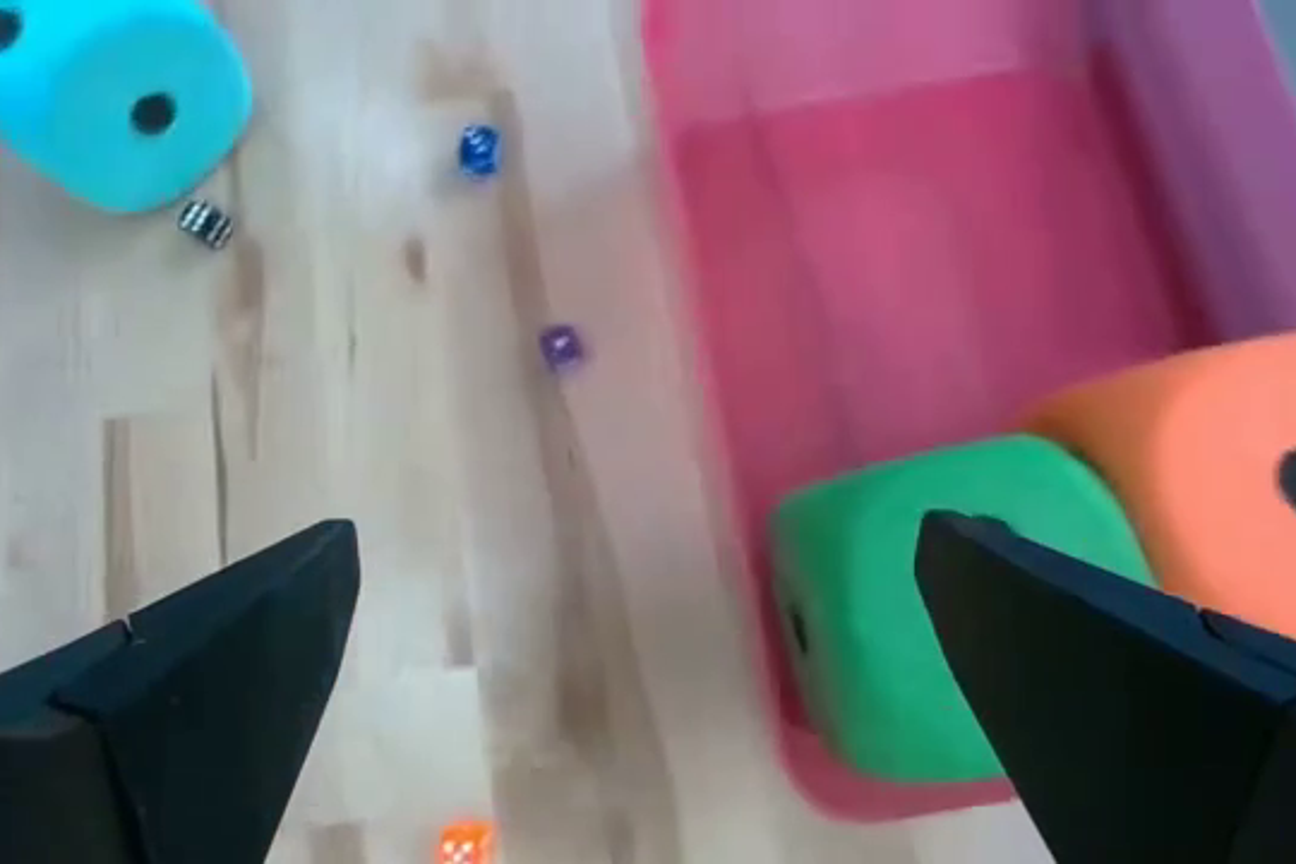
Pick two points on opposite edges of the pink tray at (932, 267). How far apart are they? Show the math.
True size: about 17.5 cm
Edge pixels: (714, 422), (1202, 327)
Size in pixels = sqrt((1202 - 714)^2 + (422 - 327)^2) = 497 px
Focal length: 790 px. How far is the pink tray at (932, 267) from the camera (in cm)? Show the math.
Depth = focal length * true size / size in pixels = 790 * 17.5 / 497 = 27.8 cm
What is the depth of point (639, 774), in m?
0.26
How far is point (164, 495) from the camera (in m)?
0.29
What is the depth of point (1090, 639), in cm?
7.7
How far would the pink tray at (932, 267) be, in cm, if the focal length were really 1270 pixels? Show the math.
Depth = focal length * true size / size in pixels = 1270 * 17.5 / 497 = 44.7 cm
